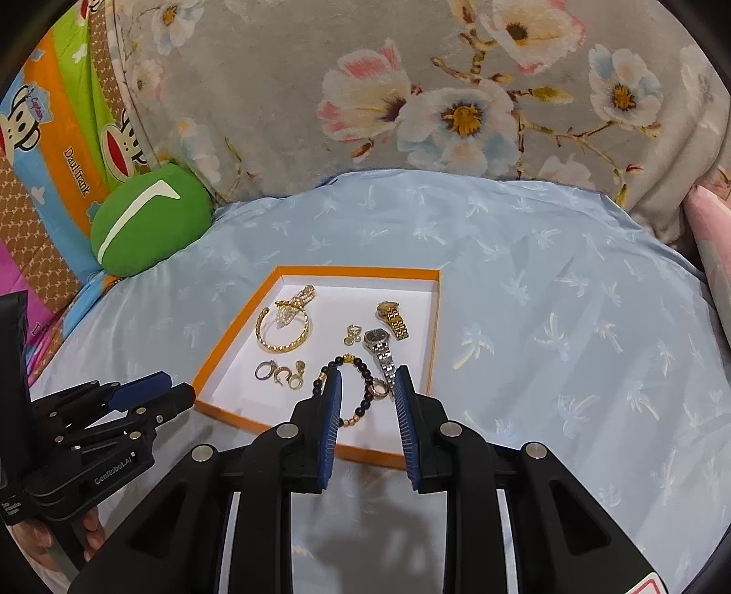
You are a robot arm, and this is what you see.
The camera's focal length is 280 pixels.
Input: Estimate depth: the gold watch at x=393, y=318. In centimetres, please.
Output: Roughly 28.5 cm.
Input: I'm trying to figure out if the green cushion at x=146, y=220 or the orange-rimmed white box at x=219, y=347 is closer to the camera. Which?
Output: The orange-rimmed white box.
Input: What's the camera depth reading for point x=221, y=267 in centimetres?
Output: Roughly 44.0 cm.
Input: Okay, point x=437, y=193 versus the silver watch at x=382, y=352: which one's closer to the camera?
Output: The silver watch at x=382, y=352.
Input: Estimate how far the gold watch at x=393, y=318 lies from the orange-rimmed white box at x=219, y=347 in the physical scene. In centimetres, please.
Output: Roughly 18.1 cm.
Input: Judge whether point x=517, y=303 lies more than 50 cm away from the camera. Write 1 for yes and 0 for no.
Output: 0
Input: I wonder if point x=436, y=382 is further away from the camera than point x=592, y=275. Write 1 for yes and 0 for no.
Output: 0
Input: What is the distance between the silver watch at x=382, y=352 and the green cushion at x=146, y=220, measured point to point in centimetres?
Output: Roughly 64.0 cm.
